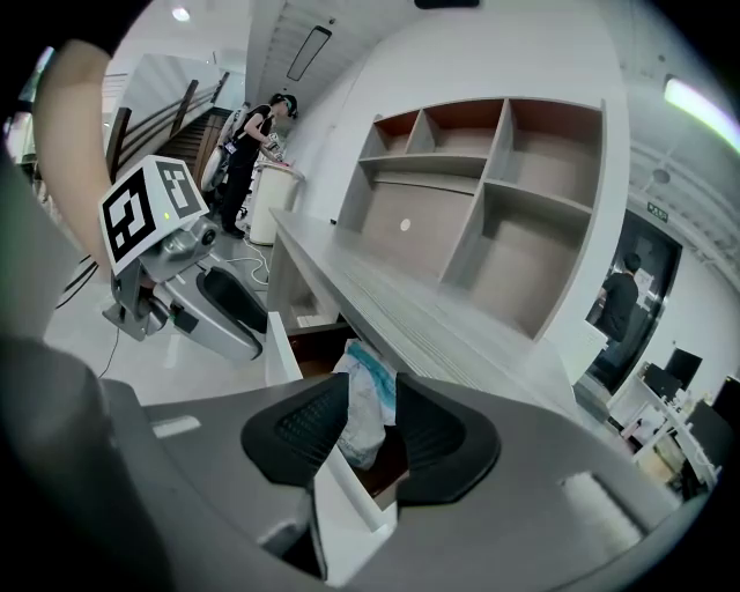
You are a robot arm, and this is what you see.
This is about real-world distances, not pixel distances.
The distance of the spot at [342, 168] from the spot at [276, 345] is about 51.9 inches.
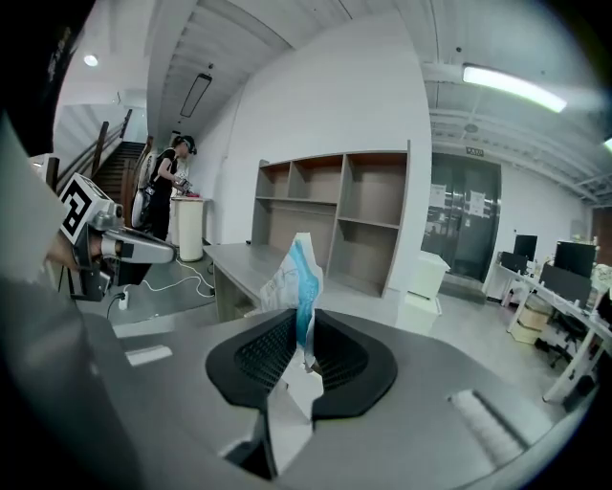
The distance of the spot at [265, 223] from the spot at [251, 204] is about 11.9 inches.
